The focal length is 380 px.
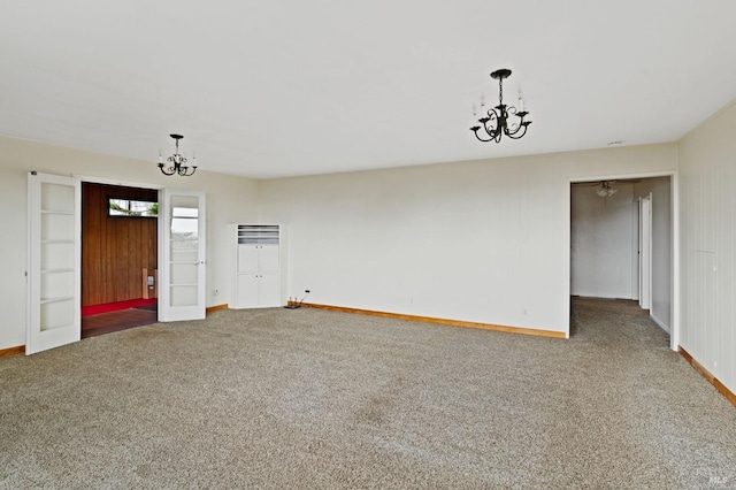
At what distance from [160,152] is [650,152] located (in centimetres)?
616

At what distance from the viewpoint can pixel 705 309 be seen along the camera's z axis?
371 centimetres

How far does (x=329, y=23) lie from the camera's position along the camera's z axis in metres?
2.03

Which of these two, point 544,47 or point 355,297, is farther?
point 355,297

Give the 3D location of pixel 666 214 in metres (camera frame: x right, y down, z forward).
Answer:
(4.24, -0.43, 5.39)

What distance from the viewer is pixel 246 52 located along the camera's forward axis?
2.35 m

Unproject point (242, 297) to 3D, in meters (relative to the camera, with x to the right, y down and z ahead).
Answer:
(-2.35, 0.98, 7.08)

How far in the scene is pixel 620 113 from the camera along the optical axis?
349 centimetres

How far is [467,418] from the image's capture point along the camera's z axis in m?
2.85

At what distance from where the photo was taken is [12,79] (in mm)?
2770

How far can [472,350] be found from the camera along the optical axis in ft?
14.9

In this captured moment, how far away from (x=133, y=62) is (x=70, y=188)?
337cm

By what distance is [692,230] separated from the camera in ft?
13.1

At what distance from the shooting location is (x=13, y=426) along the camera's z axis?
8.96 ft

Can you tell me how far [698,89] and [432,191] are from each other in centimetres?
348

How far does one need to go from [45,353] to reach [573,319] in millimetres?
7383

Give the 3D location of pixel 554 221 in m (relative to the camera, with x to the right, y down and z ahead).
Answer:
(2.55, -0.32, 5.17)

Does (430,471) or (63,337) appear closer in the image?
(430,471)

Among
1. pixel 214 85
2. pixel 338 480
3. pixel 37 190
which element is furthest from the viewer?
pixel 37 190

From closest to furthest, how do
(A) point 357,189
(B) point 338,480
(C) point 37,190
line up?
1. (B) point 338,480
2. (C) point 37,190
3. (A) point 357,189

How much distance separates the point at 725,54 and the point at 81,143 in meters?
6.16

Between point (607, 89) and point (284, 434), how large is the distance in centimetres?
351

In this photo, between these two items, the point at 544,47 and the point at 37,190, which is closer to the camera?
the point at 544,47
